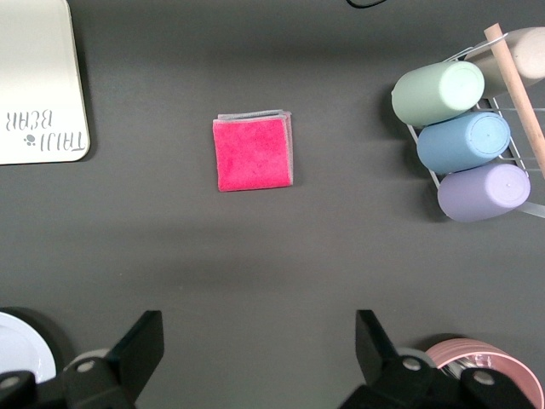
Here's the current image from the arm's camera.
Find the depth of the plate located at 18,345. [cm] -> 62.2 cm.
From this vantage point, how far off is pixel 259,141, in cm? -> 52.1 cm.
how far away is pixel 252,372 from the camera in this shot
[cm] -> 62.1 cm.
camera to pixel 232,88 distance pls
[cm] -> 52.3 cm.
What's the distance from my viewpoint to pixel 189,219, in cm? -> 56.8 cm.
